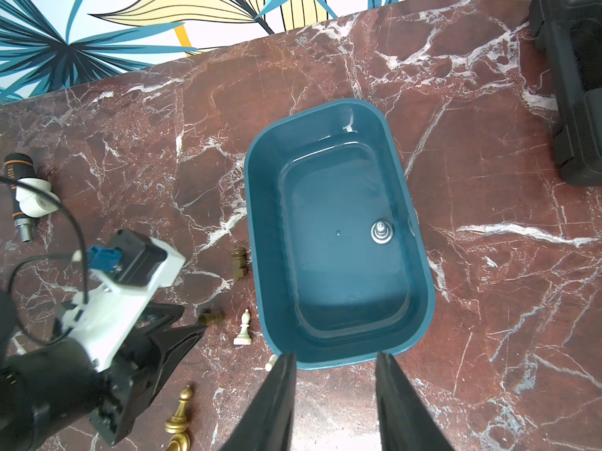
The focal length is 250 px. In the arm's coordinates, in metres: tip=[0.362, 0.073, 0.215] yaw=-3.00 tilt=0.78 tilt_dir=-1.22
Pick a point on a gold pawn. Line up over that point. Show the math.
Gold pawn: at (175, 425)
Where the gripper would land: (370, 326)
Error right in the image: about -0.232 m
Error up in the image: about -0.108 m
Image right, in the arm's axes = (cos(yaw), sin(yaw)) = (cos(-3.00), sin(-3.00)) = (-0.990, -0.141)
Image up, in the arm's axes = (-sin(yaw), cos(yaw)) = (0.141, -0.990)
Move = error right * image right + error up * image up = -0.232 * (-0.990, -0.141) + (-0.108) * (0.141, -0.990) = (0.214, 0.140) m
New position = tip + move = (0.362, 0.073) + (0.214, 0.140) = (0.576, 0.213) m
Length of the move = sqrt(0.214^2 + 0.140^2) = 0.256 m
Lined up before moving (within 0.02 m)? 0.256 >= 0.02, so no
